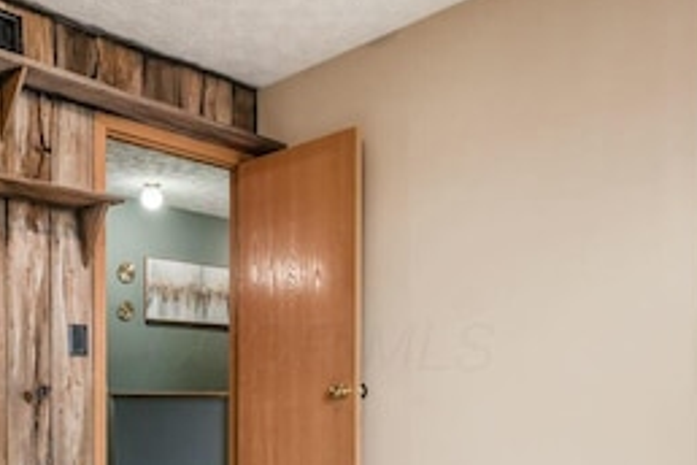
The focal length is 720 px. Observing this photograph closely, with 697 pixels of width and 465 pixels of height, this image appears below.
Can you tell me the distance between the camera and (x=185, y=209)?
20.3 feet

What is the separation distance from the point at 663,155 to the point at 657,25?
45cm

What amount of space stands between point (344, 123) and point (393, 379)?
1257 millimetres

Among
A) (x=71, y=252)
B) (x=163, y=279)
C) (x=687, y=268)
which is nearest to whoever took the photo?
(x=687, y=268)

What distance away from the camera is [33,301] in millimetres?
2872

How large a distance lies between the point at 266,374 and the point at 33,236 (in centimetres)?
125

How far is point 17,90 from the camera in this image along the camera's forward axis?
2.75 metres

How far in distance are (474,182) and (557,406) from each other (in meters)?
0.97

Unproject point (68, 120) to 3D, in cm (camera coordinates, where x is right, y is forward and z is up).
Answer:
(-118, 309, 45)

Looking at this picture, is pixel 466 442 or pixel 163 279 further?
pixel 163 279

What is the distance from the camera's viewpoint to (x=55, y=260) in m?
2.97

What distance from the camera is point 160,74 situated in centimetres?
352

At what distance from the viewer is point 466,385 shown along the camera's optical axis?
2897 mm

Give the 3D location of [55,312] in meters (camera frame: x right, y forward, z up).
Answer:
(-1.23, 2.93, -0.35)

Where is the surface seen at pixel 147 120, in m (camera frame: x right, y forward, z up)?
(-0.92, 3.35, 0.48)

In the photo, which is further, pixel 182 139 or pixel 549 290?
pixel 182 139

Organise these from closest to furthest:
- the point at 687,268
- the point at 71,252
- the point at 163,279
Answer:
the point at 687,268
the point at 71,252
the point at 163,279

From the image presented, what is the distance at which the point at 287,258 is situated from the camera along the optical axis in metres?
3.48

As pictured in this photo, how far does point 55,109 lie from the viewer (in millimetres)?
3045

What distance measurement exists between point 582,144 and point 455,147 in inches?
21.4

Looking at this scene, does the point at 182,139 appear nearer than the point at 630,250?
No

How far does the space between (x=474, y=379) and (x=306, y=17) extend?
1697mm

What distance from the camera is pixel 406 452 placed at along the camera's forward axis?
9.97 feet
